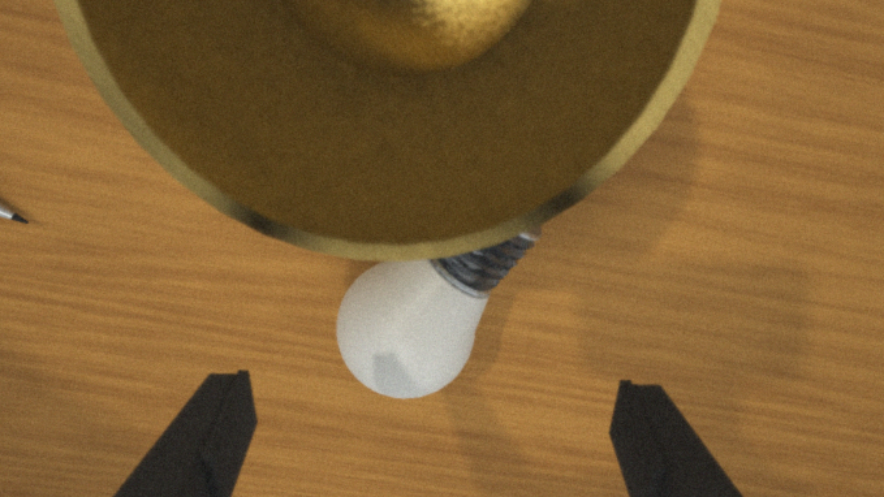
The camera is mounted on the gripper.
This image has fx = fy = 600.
[request] fingertips to the mug, forward component along the gripper's axis only, in cm? Tell me briefly.
[reply] About 9.3 cm.
[request] For the fingers to point straight at the mug, how much horizontal and vertical travel is needed, in cm? Answer in a sentence.
[reply] Shift 1.4 cm to the left and 4.8 cm up.
[request] Is the pointing axis of your fingers within 3.8 cm of the surface at 188,31?
[reply] No
[request] How far forward along the gripper's pointing direction does the bulb sit relative to the gripper's fingertips, in cm? Tell me briefly.
[reply] 6.0 cm along the approach axis.
[request] Distance the end effector must still advance to draw even with the surface at 751,320, in cm? Tell me briefly.
[reply] About 10.3 cm.
[request] Based on this wrist cam shot, is the surface at 751,320 left of where the TCP is now?
[reply] No
[request] In which lateral direction, left or right, does the surface at 872,251 sit relative to the gripper? Tell me briefly.
[reply] Right, no doubt.
